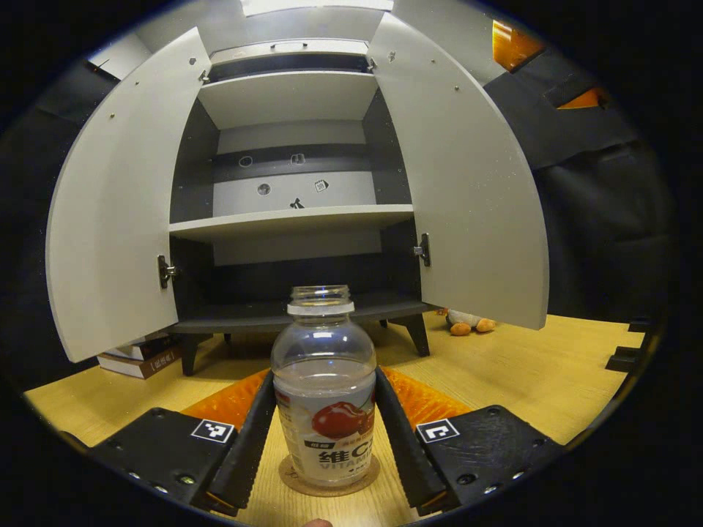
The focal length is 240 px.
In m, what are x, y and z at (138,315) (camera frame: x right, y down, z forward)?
(-0.284, 0.080, 0.211)

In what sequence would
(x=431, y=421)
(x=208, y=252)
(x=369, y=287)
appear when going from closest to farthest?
(x=431, y=421) < (x=208, y=252) < (x=369, y=287)

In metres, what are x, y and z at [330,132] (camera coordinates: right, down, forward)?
(-0.055, -0.477, 0.643)

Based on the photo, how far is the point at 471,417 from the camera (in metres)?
0.068

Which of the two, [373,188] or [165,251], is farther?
[373,188]

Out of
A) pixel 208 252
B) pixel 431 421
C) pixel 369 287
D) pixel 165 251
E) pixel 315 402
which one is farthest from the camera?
pixel 369 287

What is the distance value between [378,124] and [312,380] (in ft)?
2.133

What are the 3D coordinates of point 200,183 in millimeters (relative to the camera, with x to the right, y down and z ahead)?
(-377, -237, 472)

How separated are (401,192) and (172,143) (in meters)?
0.493

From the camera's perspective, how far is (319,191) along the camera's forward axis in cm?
64.1

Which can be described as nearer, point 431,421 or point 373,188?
point 431,421

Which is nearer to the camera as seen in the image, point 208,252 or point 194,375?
point 194,375

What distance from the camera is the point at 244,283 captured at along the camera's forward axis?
1.935ft

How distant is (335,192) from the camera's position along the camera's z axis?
0.650m

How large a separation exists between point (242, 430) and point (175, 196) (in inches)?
18.42

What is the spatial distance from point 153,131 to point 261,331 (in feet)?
1.454

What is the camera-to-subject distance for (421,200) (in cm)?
38.8

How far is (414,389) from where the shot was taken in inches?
4.24

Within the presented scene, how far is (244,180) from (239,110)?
0.859 feet

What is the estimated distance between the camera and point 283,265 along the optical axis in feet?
1.998

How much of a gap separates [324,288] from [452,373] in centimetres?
35.1

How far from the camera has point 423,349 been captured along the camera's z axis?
0.423 meters

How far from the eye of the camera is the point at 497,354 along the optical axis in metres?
0.368
